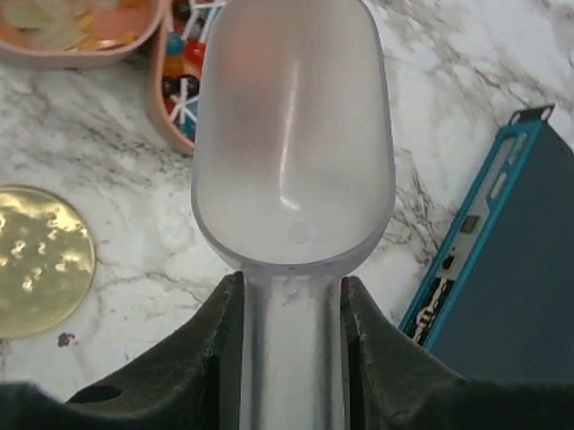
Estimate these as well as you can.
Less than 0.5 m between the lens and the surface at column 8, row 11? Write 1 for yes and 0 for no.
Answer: 1
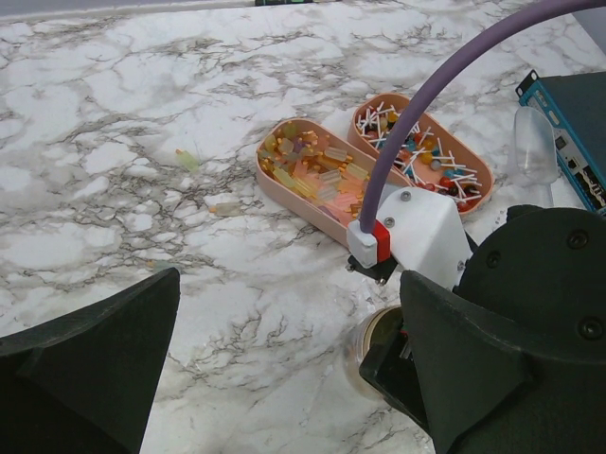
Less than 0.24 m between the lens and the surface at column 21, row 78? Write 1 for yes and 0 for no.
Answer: 0
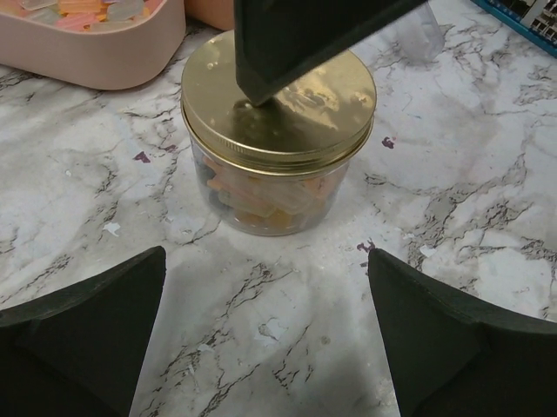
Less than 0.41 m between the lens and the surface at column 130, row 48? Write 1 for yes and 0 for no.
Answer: 1
